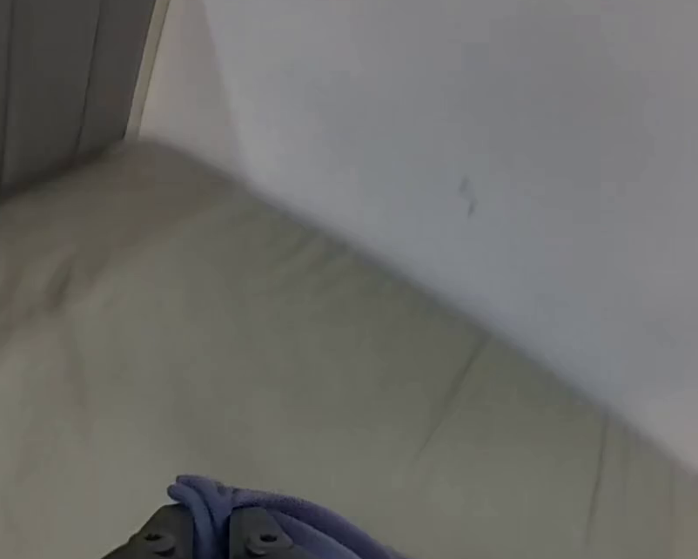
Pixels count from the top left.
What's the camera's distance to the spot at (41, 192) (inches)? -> 23.5 in
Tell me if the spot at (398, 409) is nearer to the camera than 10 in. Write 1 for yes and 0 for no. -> 0
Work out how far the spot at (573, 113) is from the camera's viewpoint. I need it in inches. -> 26.8 in
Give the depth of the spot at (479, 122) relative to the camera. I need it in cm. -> 72.8 cm
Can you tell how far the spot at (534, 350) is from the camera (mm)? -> 875 mm
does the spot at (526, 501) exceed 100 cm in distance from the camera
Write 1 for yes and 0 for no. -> 0
